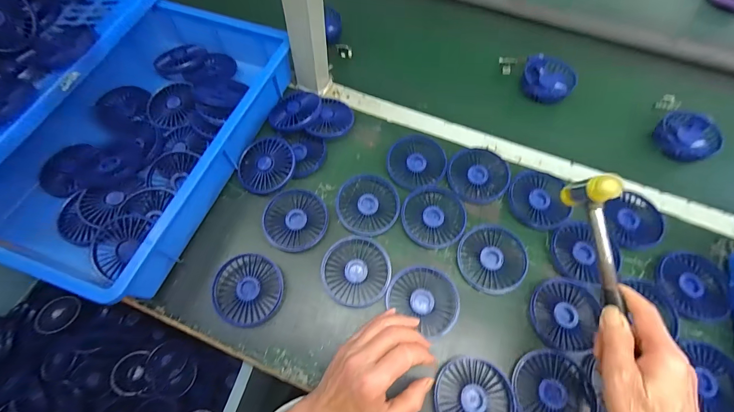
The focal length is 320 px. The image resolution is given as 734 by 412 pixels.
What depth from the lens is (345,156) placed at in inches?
19.71

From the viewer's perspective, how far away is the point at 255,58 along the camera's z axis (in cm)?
55.7

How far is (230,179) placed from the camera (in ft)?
1.572

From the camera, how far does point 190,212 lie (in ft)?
1.348

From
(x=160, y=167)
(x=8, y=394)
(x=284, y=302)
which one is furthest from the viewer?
(x=8, y=394)

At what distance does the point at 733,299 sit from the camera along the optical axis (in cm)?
40.8

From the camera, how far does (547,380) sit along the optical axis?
375 millimetres

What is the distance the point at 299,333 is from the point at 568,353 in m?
0.324

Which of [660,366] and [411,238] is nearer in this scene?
[660,366]

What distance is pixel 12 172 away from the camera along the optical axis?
0.448m

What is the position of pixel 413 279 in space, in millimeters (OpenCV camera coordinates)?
(61, 96, 424)

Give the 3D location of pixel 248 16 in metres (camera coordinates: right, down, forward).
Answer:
(-0.479, -0.767, 1.310)

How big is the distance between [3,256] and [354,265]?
16.63 inches

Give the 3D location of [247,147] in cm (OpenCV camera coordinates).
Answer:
(-18.2, -8.9, 49.1)

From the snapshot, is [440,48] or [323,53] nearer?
[323,53]

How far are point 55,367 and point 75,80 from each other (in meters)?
0.630

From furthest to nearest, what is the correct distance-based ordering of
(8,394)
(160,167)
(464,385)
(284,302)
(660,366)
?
(8,394) → (160,167) → (284,302) → (464,385) → (660,366)

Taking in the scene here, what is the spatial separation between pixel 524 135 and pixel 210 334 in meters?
0.759

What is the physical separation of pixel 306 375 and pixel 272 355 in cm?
4.7

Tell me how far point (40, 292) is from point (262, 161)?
2.476ft

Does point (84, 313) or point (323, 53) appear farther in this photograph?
point (84, 313)

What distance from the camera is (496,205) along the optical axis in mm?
470

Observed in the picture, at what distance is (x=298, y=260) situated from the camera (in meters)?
0.441
